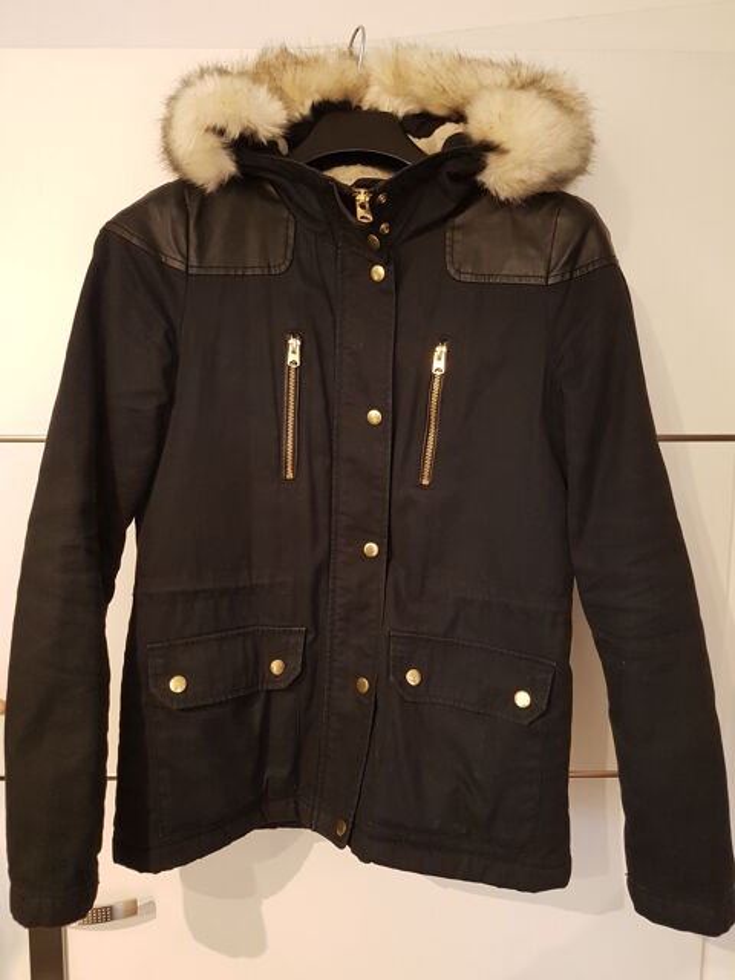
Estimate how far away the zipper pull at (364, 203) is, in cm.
67.6
